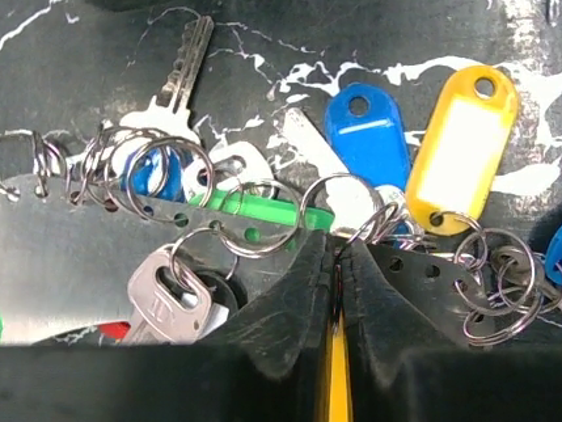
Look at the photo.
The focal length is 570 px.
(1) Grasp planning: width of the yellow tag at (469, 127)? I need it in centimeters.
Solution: 2.1 cm.
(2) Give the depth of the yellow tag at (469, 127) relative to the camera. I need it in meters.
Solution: 0.157 m.
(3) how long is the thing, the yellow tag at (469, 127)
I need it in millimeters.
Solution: 49 mm.
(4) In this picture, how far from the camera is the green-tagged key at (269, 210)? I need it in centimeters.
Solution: 16.1 cm.
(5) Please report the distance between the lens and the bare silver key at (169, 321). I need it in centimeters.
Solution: 15.6 cm.
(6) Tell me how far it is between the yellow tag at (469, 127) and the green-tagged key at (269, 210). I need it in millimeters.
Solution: 61 mm.
